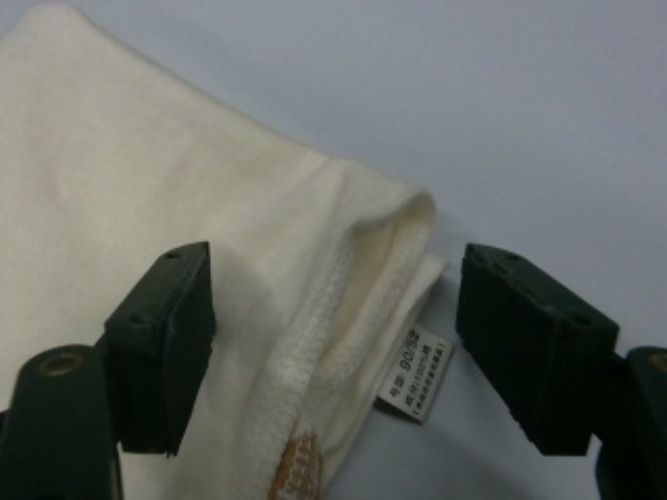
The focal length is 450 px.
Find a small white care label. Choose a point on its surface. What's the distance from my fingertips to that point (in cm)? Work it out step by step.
Where the fingertips would meet: at (333, 275), depth ≈ 11.2 cm
Small white care label: at (413, 376), depth ≈ 10.2 cm
Forward = object depth - fingertip depth = 10.2 - 11.2 = -1.0 cm
Right of the fingertips ≈ 1.7 cm
Down from the fingertips ≈ 2.2 cm
Straight-line distance = √(forward² + right² + down²) = √((-1.0)² + 1.7² + 2.2²) = 3.0 cm
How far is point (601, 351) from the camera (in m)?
0.063
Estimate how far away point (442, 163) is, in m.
0.122
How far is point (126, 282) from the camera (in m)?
0.110
